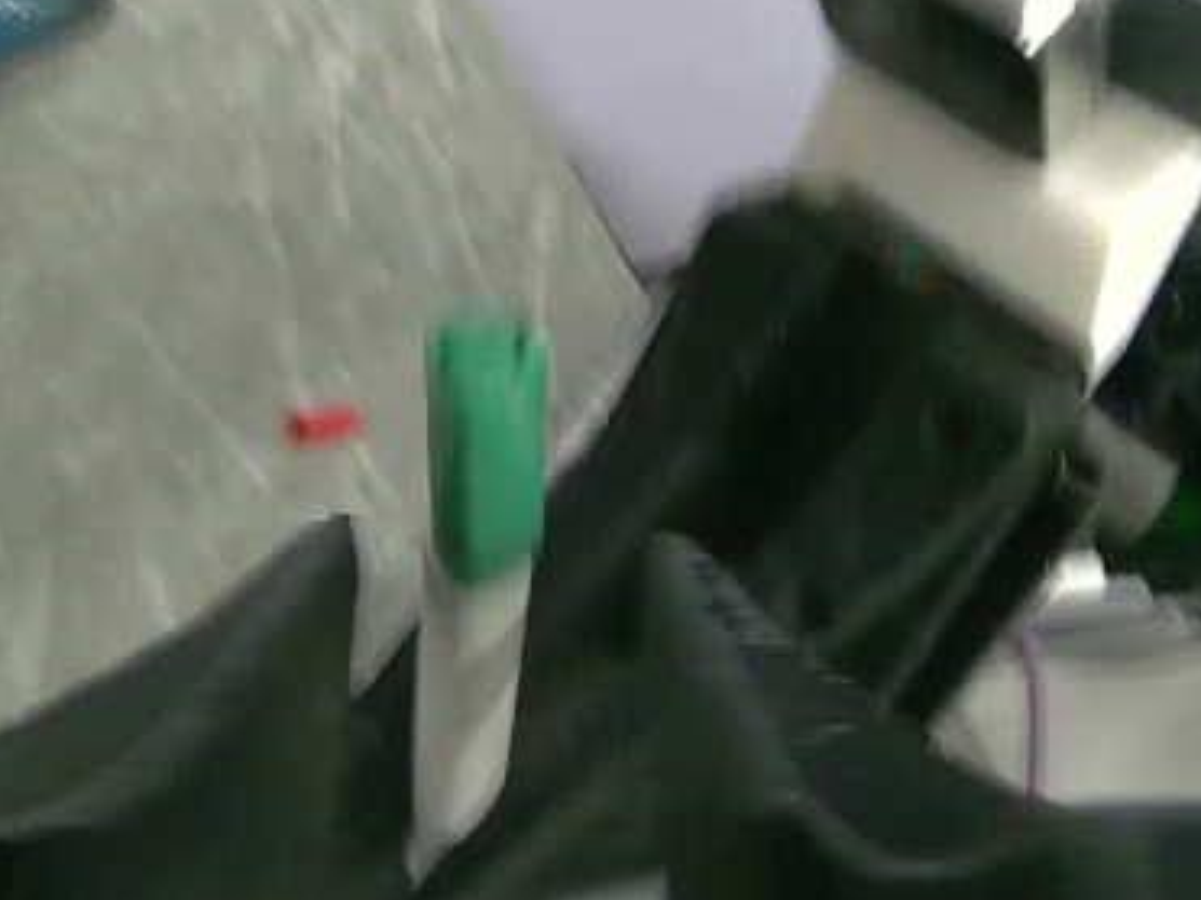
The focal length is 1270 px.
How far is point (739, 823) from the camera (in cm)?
7.2
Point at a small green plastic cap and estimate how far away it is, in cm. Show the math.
Location: (487, 357)
Edge pixels: (428, 448), (545, 448)
Size in pixels = 545 − 428 = 117 px
Real size ≈ 1.2 cm
Distance = focal length × real size ÷ size in pixels = 1270 × 1.2 ÷ 117 = 13.0 cm
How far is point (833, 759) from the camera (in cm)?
8.3
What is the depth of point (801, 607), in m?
0.180
